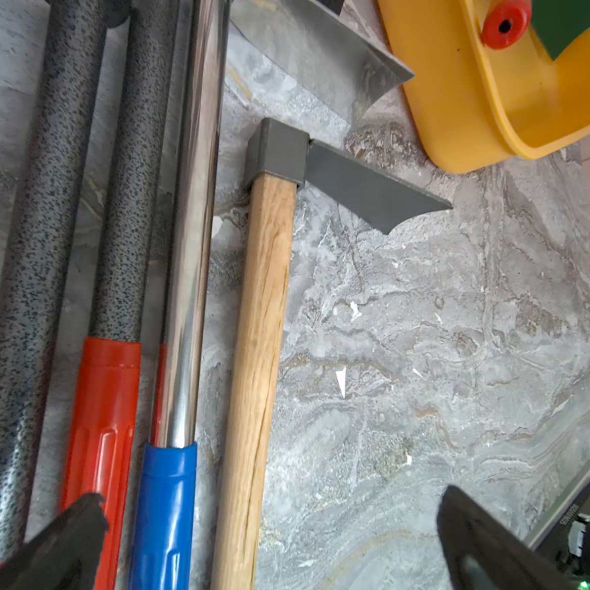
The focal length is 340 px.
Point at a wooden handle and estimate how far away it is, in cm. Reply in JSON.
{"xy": [273, 192], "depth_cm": 19.1}
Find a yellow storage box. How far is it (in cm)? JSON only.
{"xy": [496, 104], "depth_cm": 22.9}
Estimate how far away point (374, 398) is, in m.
0.254
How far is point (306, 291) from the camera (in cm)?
23.0
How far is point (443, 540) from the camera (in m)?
0.092
